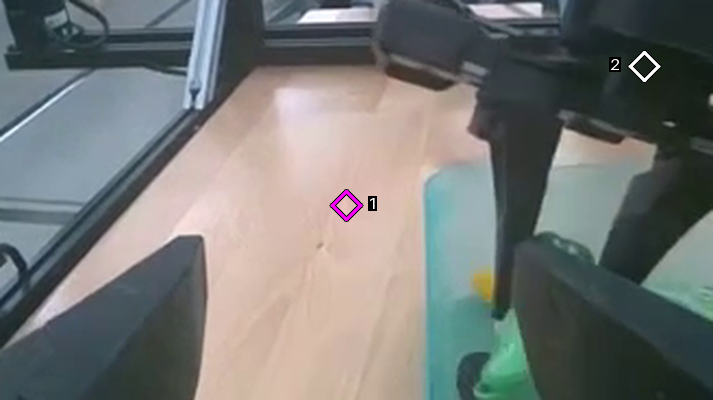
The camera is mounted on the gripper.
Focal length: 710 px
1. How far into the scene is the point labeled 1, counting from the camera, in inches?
About 17.7 in
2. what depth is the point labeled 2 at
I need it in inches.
About 9.5 in
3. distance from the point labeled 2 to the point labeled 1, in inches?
About 9.4 in
